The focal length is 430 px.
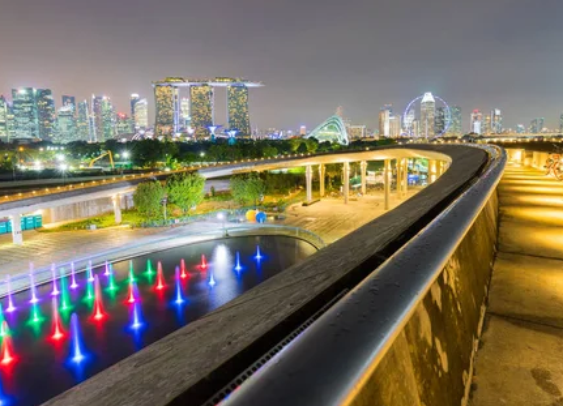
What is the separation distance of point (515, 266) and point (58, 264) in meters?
29.2

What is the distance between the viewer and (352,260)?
2.58 metres

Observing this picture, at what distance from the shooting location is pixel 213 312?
344cm

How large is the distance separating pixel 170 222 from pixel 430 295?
42.9 meters

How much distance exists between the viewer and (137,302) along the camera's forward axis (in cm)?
2255

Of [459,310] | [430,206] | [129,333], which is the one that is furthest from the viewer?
[129,333]

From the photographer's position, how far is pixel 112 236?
37334 millimetres

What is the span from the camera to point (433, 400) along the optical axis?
215 cm

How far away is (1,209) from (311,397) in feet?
116

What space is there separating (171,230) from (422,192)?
118 feet

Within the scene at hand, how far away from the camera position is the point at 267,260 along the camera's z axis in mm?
30695

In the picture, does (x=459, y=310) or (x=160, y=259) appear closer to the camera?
(x=459, y=310)

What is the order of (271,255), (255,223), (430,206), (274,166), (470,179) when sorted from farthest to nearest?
(274,166)
(255,223)
(271,255)
(470,179)
(430,206)

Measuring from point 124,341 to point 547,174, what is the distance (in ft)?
72.3

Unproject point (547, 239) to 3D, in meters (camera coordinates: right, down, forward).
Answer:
(4.82, 0.67, 7.47)

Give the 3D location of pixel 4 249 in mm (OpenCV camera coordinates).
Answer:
(-21089, 3661, 33365)

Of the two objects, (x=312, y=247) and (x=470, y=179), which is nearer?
(x=470, y=179)

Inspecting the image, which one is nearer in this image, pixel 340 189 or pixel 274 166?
pixel 274 166

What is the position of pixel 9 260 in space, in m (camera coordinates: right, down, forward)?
(-18.66, 4.02, 30.04)

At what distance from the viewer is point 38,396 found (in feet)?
46.5

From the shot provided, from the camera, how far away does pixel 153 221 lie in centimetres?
4388

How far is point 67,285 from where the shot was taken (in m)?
25.5

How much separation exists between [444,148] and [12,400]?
27.4 m
